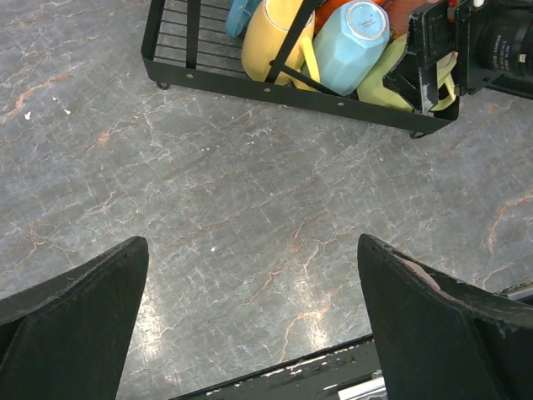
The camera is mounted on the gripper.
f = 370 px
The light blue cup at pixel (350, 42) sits 39 centimetres from the camera.
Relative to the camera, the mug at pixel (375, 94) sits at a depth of 46 centimetres.
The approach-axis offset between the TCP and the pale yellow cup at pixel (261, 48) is 32 centimetres.
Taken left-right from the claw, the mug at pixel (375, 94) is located 16 centimetres right.
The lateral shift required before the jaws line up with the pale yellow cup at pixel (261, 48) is 1 centimetre right.
